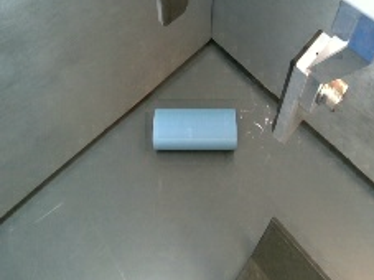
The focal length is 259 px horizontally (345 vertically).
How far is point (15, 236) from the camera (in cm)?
27.4
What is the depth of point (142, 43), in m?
0.349
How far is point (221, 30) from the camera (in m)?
0.399
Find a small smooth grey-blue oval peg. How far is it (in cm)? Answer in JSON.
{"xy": [196, 129], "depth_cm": 30.7}
